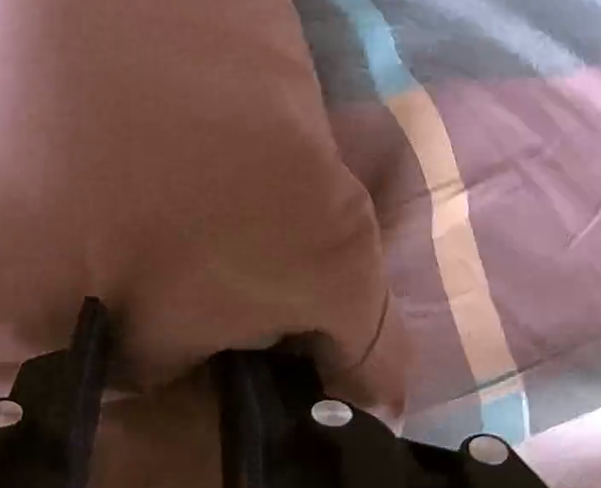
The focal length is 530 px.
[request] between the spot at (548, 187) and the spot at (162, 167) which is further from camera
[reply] spot at (548, 187)
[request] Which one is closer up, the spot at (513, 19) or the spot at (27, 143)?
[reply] spot at (27, 143)
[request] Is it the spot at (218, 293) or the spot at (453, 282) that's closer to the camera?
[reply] spot at (218, 293)
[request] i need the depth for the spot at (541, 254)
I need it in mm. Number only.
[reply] 165
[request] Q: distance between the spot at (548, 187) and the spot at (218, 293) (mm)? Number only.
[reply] 129
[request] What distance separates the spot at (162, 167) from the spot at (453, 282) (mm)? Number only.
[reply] 94
